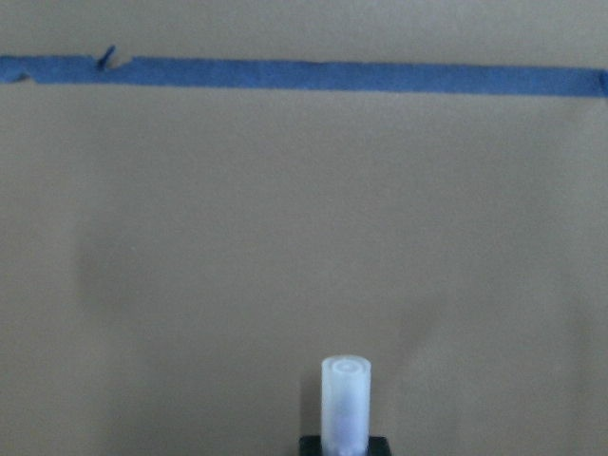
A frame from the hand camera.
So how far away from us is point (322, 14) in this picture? 15.6 centimeters
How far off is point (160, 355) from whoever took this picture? 17.0 centimeters
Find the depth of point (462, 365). 16.8 centimeters
